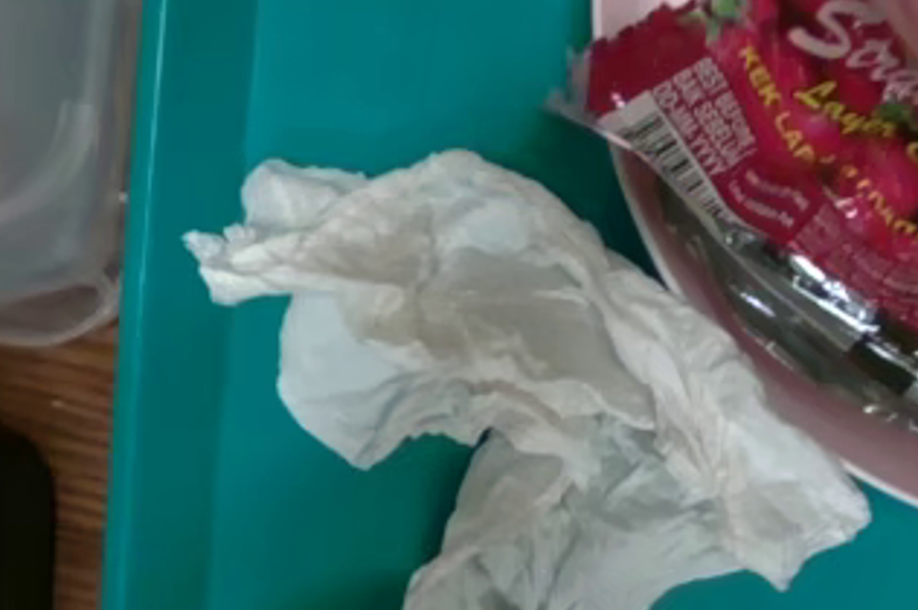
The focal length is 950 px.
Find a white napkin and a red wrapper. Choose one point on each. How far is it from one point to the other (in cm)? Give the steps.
White napkin: at (474, 323), depth ≈ 16.5 cm
Red wrapper: at (765, 88), depth ≈ 16.3 cm
Offset in the image plane ≈ 6.5 cm
Depth offset = 16.5 - 16.3 = 0.2 cm
Total distance = √(offset in the image plane² + depth offset²) = √(6.5² + 0.2²) = 6.5 cm
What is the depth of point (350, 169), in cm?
18.5
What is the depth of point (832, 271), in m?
0.150
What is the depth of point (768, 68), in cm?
16.3
